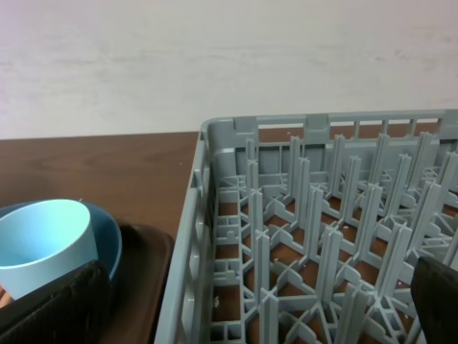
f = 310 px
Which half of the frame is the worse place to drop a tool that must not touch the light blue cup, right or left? left
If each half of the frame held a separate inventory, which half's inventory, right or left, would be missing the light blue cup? right
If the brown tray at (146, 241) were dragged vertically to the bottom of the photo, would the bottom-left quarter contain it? yes
